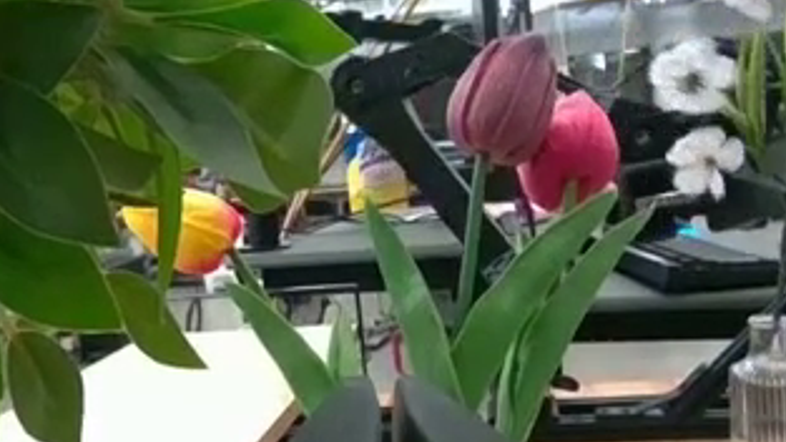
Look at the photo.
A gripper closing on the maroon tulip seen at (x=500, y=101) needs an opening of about 1.3 inches.
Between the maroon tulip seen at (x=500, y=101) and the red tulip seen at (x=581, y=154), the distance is 1.5 inches.
